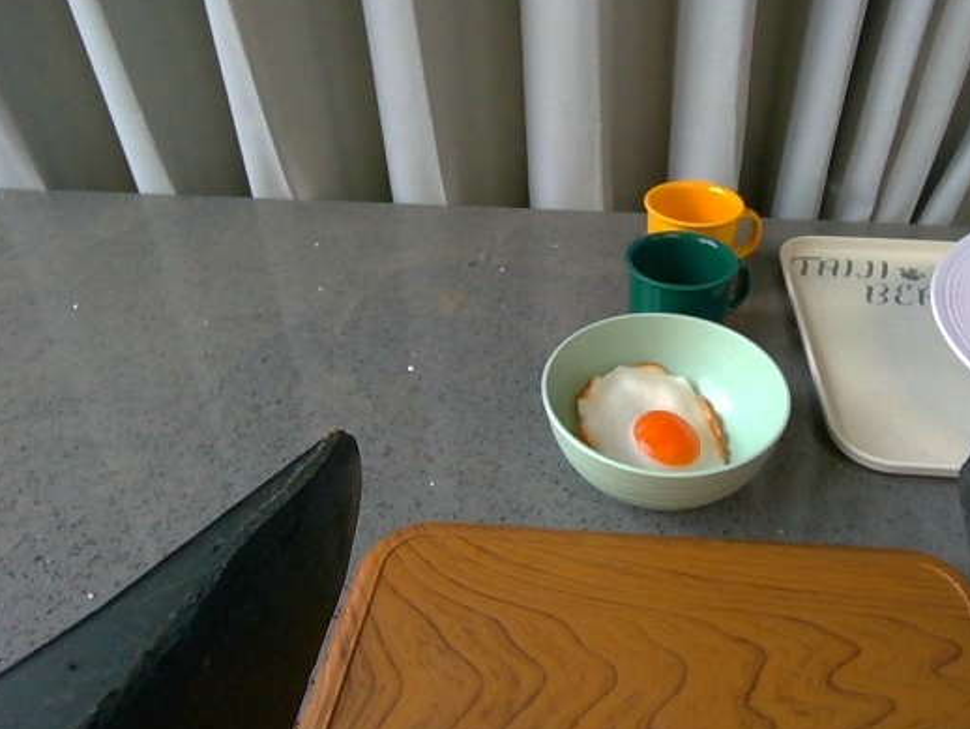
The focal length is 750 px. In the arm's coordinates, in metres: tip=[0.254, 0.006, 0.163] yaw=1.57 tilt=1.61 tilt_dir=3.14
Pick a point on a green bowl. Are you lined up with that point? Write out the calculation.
Green bowl: pixel (727, 366)
Spot straight below the gripper: below the picture
Error right in the picture ≈ 0.081 m
Error up in the picture ≈ 0.293 m
Picture right, in the arm's axes = (cos(yaw), sin(yaw)) = (cos(1.57), sin(1.57)) = (0.001, 1.000)
Picture up, in the arm's axes = (-sin(yaw), cos(yaw)) = (-1.000, 0.001)
Move = error right × picture right + error up × picture up = 0.081 × (0.001, 1.000) + 0.293 × (-1.000, 0.001) = (-0.293, 0.081) m
Target = tip + move = (0.254, 0.006) + (-0.293, 0.081) = (-0.039, 0.087) m
Length of the move = √((-0.293)² + 0.081²) = 0.304 m
Lined up (within 0.02 m)? 0.304 ≥ 0.02, so no
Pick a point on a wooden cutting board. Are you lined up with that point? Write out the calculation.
Wooden cutting board: pixel (478, 632)
Spot straight below the gripper: below the picture
Error right in the picture ≈ -0.049 m
Error up in the picture ≈ 0.139 m
Picture right, in the arm's axes = (cos(yaw), sin(yaw)) = (cos(1.57), sin(1.57)) = (0.001, 1.000)
Picture up, in the arm's axes = (-sin(yaw), cos(yaw)) = (-1.000, 0.001)
Move = error right × picture right + error up × picture up = -0.049 × (0.001, 1.000) + 0.139 × (-1.000, 0.001) = (-0.139, -0.049) m
Target = tip + move = (0.254, 0.006) + (-0.139, -0.049) = (0.115, -0.043) m
Length of the move = √((-0.139)² + (-0.049)²) = 0.147 m
Lined up (within 0.02 m)? 0.147 ≥ 0.02, so no
